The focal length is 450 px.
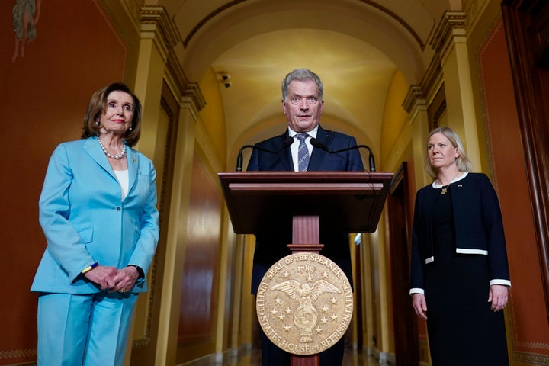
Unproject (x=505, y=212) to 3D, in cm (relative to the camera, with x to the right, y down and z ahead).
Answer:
(168, 21, 326)

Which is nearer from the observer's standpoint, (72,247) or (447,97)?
(72,247)

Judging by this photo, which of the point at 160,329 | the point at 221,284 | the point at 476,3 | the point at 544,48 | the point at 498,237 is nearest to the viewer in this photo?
the point at 498,237

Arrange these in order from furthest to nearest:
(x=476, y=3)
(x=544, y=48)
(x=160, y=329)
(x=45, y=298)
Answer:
(x=160, y=329), (x=476, y=3), (x=544, y=48), (x=45, y=298)

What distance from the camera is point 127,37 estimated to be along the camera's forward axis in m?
3.80

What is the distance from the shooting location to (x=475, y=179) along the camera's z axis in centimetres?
208

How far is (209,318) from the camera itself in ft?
23.3

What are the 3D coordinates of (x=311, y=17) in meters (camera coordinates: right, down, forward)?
(0.47, -2.10, 5.66)

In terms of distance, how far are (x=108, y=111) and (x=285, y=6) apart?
4.28 m

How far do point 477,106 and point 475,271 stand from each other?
231 centimetres

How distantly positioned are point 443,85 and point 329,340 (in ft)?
13.7

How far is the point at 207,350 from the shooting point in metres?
7.00

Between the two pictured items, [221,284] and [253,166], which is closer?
[253,166]

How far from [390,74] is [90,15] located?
556 centimetres

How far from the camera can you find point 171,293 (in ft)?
15.8

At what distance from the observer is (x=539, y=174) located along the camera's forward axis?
2787 millimetres

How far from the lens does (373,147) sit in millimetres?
8711

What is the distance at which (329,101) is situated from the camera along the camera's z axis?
28.1 feet

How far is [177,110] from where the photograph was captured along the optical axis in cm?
541

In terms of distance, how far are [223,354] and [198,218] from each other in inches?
111

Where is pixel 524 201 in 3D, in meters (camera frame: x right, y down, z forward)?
(1.67, 0.12, 2.98)

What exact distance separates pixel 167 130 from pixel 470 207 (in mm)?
3762

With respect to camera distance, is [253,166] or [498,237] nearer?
[253,166]
